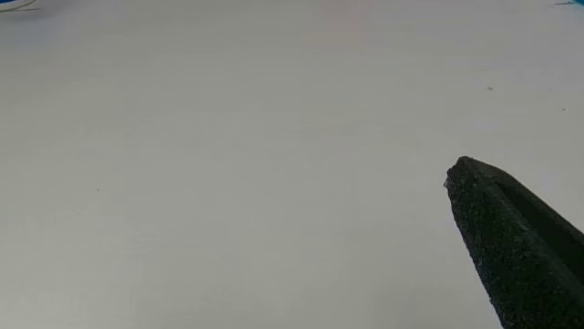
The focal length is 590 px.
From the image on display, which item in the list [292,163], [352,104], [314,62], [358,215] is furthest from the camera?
[314,62]

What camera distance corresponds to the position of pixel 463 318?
25.8cm

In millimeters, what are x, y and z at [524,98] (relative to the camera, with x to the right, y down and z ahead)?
(135, -38, 384)

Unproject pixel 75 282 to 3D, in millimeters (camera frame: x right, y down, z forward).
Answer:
(-102, 56, 261)

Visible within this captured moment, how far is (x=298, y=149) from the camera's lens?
34.3 centimetres

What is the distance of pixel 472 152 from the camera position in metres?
0.34

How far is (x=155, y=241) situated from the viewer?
0.929ft

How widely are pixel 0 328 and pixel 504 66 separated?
1.120ft

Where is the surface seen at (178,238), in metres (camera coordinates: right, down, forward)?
(-0.057, 0.037, 0.286)

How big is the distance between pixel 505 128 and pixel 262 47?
0.559 feet

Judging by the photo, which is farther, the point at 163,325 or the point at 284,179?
the point at 284,179

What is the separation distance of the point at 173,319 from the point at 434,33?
29.6cm

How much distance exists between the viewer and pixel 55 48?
0.43m

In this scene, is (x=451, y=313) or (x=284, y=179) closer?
(x=451, y=313)

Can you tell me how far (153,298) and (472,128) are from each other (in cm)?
20.8

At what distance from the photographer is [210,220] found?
0.971 ft

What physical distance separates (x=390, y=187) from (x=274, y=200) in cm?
6.0

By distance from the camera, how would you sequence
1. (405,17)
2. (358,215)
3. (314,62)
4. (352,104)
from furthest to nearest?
(405,17) → (314,62) → (352,104) → (358,215)

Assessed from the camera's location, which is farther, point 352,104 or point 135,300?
point 352,104

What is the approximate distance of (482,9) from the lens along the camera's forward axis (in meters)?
0.48

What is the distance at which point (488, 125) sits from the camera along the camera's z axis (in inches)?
14.28

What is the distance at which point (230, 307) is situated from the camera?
255 mm

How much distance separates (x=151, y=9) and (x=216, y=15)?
5.8 centimetres
